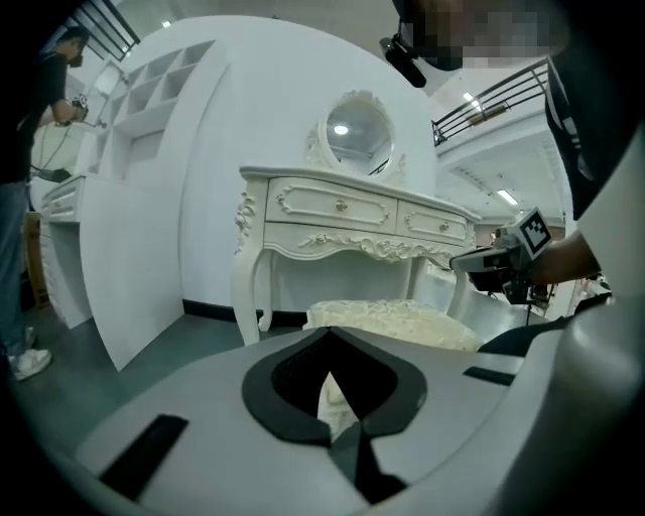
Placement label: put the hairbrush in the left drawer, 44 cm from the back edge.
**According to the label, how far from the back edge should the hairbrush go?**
The hairbrush should go 44 cm from the back edge.

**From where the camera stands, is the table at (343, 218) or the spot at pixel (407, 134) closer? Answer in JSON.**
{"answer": "table at (343, 218)"}

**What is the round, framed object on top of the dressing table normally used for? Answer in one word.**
Reflection

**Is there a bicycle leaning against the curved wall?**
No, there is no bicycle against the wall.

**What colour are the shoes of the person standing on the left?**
White

